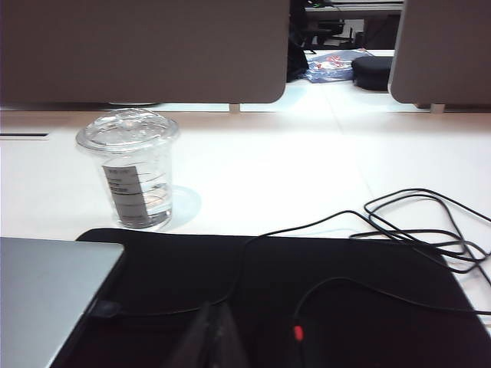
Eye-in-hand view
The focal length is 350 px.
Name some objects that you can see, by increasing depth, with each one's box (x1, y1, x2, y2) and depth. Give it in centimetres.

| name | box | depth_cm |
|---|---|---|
| black desk mat | [65, 229, 491, 368] | 25.8 |
| black cable | [293, 277, 491, 321] | 27.0 |
| silver laptop | [0, 238, 124, 368] | 27.4 |
| clear plastic cup | [76, 108, 179, 228] | 31.4 |
| black cable | [118, 189, 491, 317] | 34.0 |
| black case | [351, 56, 393, 90] | 83.0 |
| clear plastic bag | [304, 49, 373, 83] | 98.1 |

